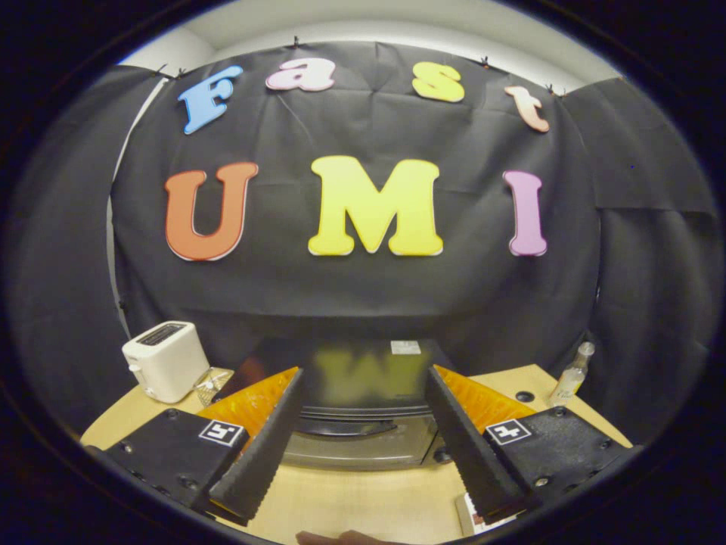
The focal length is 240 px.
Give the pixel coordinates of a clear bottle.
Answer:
(572, 372)

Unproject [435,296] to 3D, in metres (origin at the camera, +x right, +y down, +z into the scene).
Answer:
(0.191, 0.072, 0.625)

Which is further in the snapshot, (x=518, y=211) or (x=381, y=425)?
(x=518, y=211)

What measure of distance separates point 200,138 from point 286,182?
400 mm

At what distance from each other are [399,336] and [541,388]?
442 mm

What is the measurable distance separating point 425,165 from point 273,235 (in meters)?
0.47

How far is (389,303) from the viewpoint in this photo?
2.026 feet

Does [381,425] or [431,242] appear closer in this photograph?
[381,425]

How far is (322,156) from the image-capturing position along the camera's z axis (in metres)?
0.59

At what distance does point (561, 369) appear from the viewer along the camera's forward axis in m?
0.69

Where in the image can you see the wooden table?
(361, 503)

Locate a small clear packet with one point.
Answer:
(210, 384)

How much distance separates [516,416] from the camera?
69 millimetres

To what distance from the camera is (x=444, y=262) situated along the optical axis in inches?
24.46

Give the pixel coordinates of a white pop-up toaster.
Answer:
[165,361]

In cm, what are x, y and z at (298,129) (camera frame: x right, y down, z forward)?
(-18.9, -47.5, 57.0)

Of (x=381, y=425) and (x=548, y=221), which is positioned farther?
(x=548, y=221)

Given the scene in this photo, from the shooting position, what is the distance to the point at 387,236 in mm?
611

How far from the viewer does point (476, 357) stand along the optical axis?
659mm

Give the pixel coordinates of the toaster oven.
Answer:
(361, 424)

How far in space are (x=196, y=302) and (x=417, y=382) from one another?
0.62m

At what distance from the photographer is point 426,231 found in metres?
0.62
